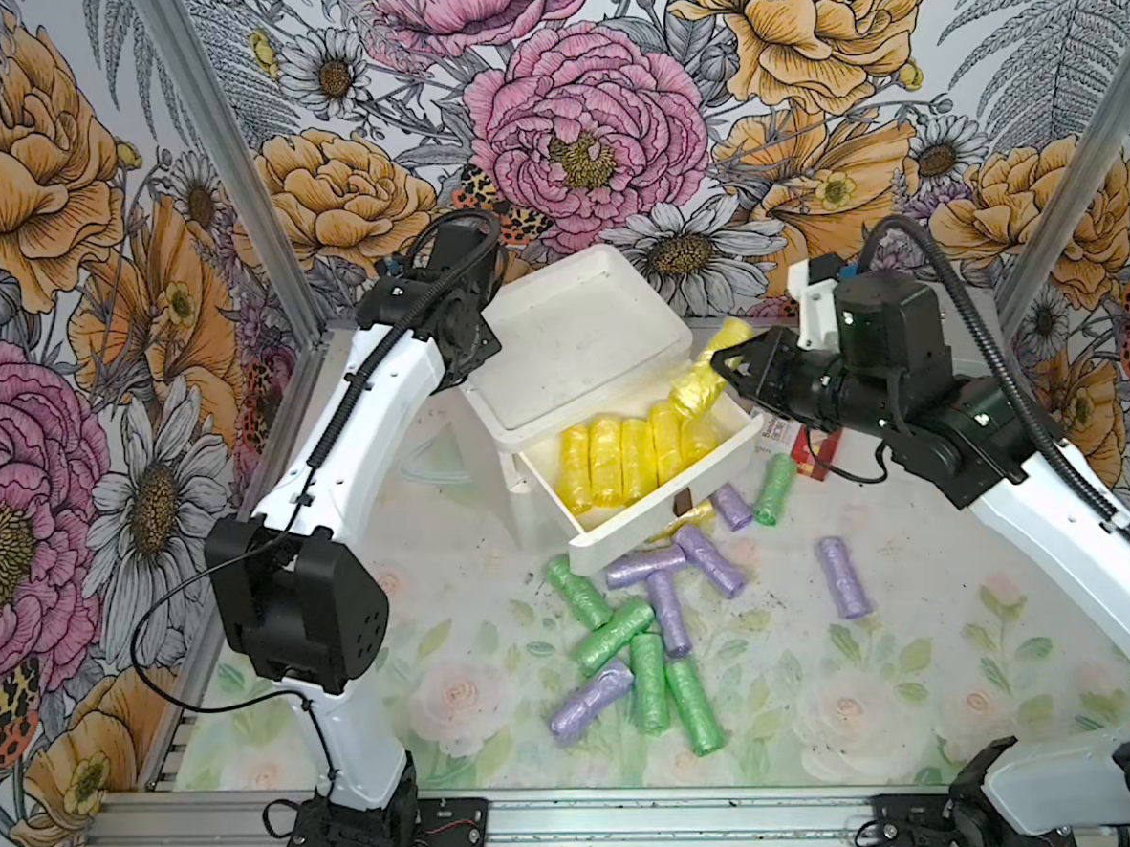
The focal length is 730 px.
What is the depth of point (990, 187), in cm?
108.3
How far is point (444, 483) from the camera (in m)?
1.035
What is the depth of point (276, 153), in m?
1.031
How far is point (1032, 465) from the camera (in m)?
0.465
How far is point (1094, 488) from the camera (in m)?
0.446
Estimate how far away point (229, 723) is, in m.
0.833
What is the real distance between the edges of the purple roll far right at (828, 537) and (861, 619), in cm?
10.8
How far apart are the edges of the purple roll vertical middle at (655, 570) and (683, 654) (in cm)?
10.9
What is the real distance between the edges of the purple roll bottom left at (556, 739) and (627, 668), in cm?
10.7
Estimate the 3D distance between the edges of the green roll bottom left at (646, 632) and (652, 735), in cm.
11.1
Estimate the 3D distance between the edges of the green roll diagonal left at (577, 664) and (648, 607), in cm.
10.6
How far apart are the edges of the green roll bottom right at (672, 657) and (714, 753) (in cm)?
10.9
